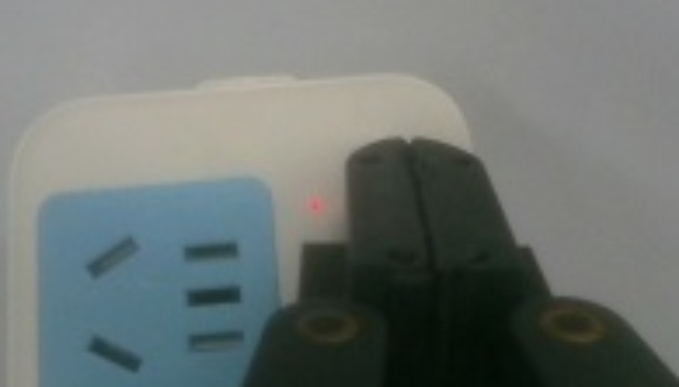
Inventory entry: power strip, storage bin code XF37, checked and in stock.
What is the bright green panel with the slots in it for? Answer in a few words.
It's blue, and it's for plugs.
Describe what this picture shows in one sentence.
A dark gripper is held over a white power strip with a blue socket panel and a small glowing red light, on a plain grey surface.
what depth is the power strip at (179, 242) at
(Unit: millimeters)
~113 millimetres
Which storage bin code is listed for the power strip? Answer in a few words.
Bin code XF37.
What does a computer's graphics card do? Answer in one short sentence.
It produces the images shown on the screen.
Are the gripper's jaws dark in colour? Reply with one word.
Yes
